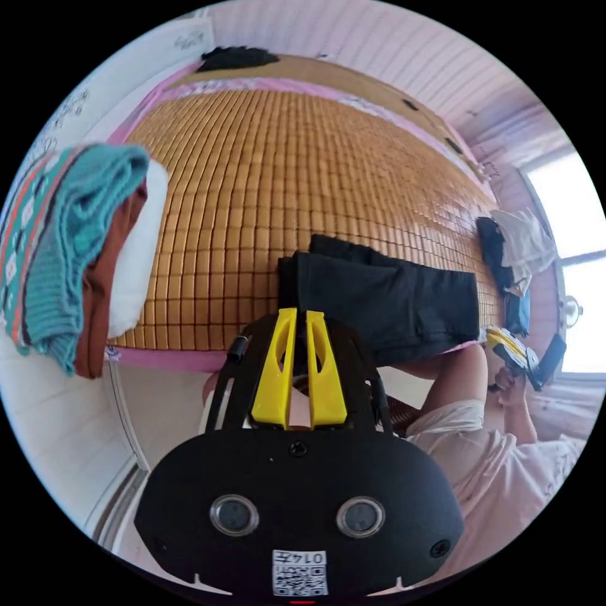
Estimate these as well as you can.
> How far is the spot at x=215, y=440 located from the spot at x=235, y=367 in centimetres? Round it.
around 4 centimeters
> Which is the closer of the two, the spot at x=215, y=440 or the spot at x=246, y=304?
the spot at x=215, y=440
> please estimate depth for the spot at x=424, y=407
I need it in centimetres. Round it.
around 46 centimeters
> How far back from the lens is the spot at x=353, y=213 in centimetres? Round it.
around 34 centimeters
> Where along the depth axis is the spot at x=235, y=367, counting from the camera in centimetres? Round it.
around 8 centimeters
